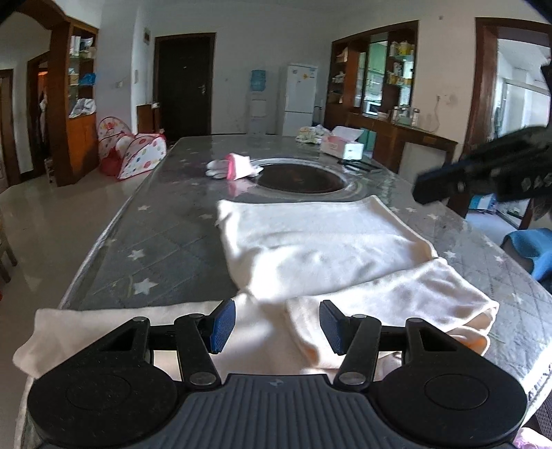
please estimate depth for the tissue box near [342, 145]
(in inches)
Roughly 29.7 in
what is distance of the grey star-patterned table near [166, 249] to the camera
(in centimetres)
Roughly 30.0 cm
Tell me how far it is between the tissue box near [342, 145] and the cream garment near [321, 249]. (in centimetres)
Roughly 56.3 cm
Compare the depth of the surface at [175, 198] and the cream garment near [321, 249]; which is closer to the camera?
The cream garment near [321, 249]
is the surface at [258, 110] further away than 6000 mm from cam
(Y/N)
N
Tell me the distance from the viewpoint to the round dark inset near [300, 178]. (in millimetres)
Roughly 582 mm
